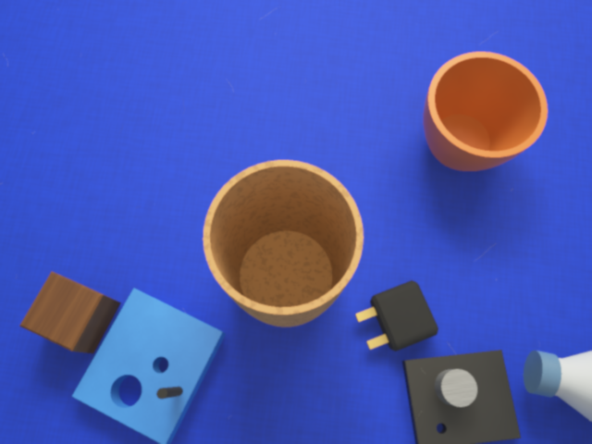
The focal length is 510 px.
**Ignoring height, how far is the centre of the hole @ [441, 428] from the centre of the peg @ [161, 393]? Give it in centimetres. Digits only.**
19.3

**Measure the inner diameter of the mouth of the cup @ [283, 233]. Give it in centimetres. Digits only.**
8.4

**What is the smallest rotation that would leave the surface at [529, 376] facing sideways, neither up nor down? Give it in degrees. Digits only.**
0

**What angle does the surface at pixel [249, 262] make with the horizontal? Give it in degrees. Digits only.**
1

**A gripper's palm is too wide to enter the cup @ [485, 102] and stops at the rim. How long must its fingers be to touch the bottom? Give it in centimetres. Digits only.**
6.2

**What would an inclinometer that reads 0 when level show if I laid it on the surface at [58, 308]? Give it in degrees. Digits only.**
0

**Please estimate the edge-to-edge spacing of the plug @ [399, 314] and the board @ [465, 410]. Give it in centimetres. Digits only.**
0.8

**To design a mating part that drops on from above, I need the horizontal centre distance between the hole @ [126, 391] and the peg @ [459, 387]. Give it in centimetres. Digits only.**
23.9

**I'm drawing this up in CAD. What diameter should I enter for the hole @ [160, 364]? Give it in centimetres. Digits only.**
1.2

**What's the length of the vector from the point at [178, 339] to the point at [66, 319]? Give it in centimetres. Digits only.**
7.9

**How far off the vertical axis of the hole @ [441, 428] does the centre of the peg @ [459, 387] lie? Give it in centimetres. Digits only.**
3.0

